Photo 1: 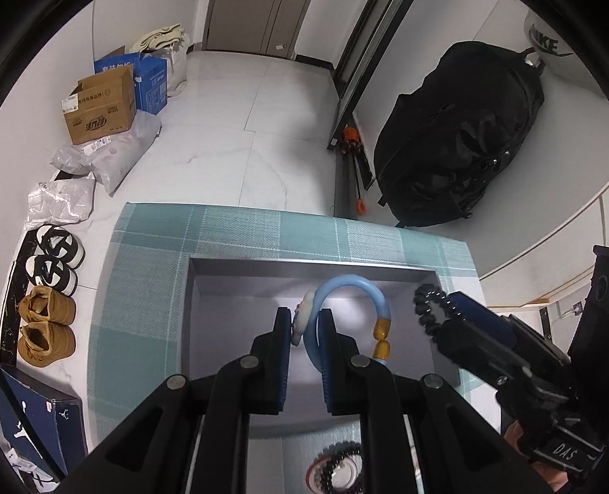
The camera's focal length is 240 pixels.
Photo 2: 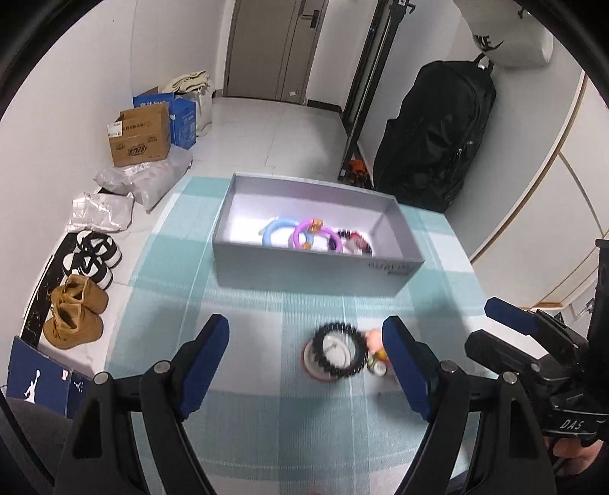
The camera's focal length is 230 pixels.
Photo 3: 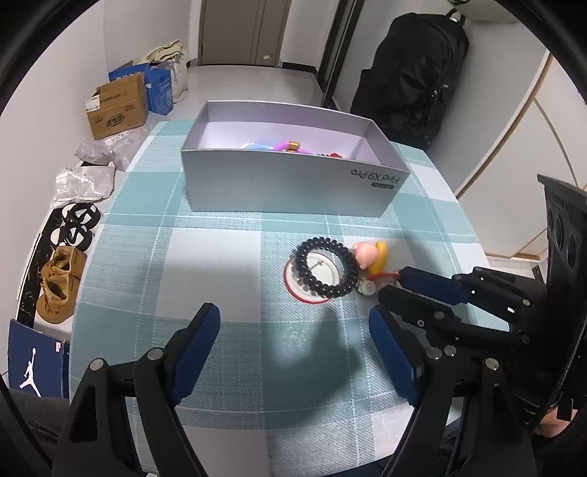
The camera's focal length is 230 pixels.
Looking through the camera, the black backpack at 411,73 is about 12.2 inches away.
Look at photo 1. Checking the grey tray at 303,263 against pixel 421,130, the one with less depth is the grey tray at 303,263.
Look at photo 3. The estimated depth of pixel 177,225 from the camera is 6.6 inches.
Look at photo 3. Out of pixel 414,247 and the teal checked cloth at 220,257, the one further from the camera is pixel 414,247.
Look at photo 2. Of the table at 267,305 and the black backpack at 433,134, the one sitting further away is the black backpack.
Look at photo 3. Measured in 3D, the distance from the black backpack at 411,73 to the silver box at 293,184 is 16.5 inches.
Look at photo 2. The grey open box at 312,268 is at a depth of 7.4 inches.
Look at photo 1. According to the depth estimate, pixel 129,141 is 24.0 inches from the camera.
